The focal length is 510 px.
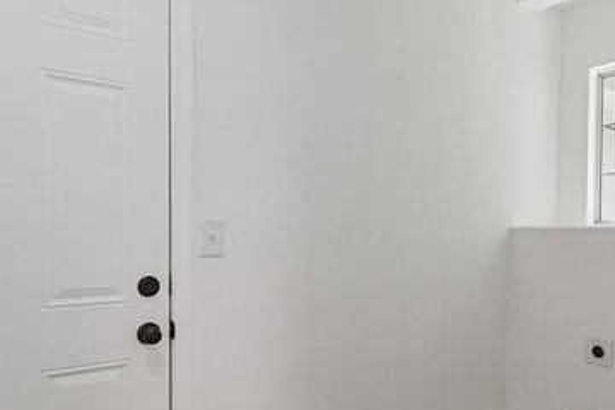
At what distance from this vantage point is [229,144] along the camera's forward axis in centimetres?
180

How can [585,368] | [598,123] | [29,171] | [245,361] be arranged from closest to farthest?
[29,171], [245,361], [585,368], [598,123]

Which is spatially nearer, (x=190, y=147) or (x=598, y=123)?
(x=190, y=147)

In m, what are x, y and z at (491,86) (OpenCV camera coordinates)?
(0.96, -0.61, 2.62)

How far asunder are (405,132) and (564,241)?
3.20ft

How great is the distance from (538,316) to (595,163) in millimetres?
1016

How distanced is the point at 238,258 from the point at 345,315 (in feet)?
1.76

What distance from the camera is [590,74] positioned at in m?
2.81

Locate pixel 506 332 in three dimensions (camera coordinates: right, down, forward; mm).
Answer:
(1087, 694, 2608)

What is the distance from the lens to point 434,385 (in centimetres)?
231

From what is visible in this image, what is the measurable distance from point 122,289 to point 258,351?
1.69 ft

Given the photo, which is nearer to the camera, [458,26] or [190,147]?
[190,147]

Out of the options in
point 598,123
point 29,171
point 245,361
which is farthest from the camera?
point 598,123

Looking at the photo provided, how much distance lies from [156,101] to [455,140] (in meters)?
1.41

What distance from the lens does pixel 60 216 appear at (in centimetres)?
154

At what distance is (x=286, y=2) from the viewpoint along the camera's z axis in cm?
195

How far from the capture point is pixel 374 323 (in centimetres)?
213

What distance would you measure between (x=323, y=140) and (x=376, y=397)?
3.62 ft

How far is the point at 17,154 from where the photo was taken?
150cm

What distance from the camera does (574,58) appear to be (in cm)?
289

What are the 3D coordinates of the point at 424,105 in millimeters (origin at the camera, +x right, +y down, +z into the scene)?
(548, -453, 2344)

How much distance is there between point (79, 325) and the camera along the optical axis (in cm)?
155

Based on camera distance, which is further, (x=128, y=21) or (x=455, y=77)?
(x=455, y=77)
